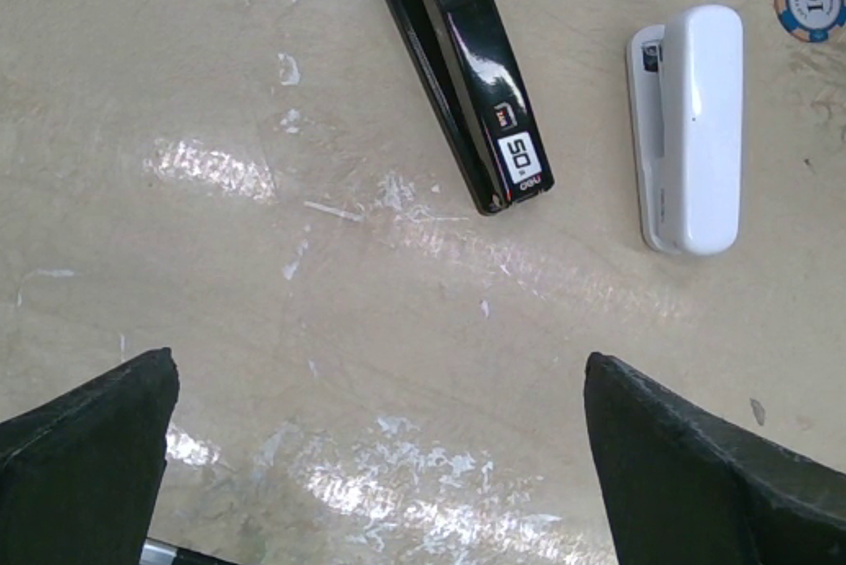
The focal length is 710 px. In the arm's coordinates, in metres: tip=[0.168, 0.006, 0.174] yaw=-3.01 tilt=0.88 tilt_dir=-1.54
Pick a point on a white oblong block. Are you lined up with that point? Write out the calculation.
White oblong block: at (691, 123)
Spot straight below the gripper: (347, 317)
Gap right in the picture ≈ 0.137 m
Gap up in the picture ≈ 0.083 m
Picture right, in the arm's axes = (cos(yaw), sin(yaw)) = (cos(-3.01), sin(-3.01)) = (-0.991, -0.131)
Picture up, in the arm's axes = (-sin(yaw), cos(yaw)) = (0.131, -0.991)
Move = gap right · picture right + gap up · picture up = 0.137 · (-0.991, -0.131) + 0.083 · (0.131, -0.991) = (-0.125, -0.100) m
Target = tip + move = (0.168, 0.006) + (-0.125, -0.100) = (0.043, -0.094) m
Distance to move = √((-0.125)² + (-0.100)²) = 0.160 m
Lined up (within 0.02 m)? 0.160 ≥ 0.02, so no
